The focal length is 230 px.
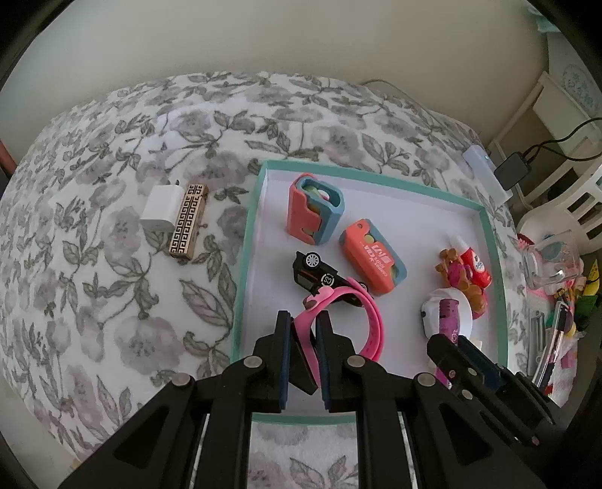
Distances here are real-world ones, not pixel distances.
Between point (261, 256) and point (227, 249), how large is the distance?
0.114 ft

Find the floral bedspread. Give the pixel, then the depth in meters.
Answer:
(113, 301), 0.180 meters

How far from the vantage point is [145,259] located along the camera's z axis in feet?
0.655

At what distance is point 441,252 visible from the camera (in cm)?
22.8

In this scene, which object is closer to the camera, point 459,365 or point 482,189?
point 459,365

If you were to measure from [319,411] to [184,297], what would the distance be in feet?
0.520

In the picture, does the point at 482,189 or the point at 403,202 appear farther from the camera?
the point at 482,189

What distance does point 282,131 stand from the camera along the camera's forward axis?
272mm

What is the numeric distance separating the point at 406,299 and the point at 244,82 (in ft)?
1.399

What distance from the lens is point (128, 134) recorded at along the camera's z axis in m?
0.259

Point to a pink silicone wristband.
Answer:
(371, 324)

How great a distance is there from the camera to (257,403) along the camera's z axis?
6.3cm

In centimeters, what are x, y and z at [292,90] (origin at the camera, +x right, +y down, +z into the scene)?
(-1.3, -28.4, 31.6)

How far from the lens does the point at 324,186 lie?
6.36 inches

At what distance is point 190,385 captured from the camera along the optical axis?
6.3cm

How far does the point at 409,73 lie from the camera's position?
0.321m

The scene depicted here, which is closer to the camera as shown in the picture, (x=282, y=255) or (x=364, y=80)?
(x=282, y=255)

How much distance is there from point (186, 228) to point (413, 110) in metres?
0.445

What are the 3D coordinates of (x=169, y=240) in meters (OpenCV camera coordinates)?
(-0.134, -0.019, 0.209)

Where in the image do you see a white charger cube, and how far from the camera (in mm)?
(157, 211), 191 mm
